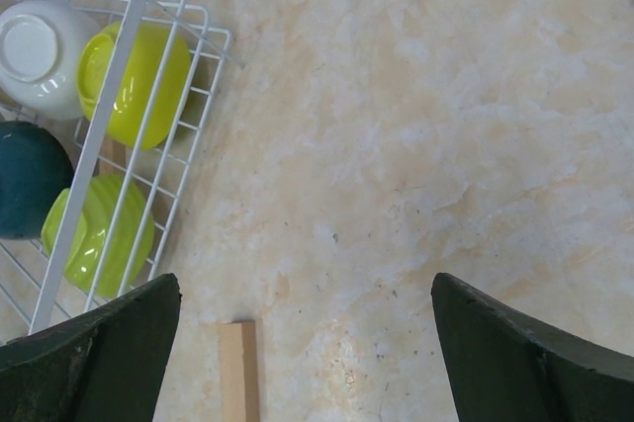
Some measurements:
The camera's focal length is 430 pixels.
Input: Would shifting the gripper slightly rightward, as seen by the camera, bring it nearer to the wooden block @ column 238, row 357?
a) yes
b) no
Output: b
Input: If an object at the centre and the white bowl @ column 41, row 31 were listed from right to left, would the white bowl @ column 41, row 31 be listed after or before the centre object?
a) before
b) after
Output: b
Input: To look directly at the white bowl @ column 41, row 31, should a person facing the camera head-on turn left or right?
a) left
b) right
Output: b
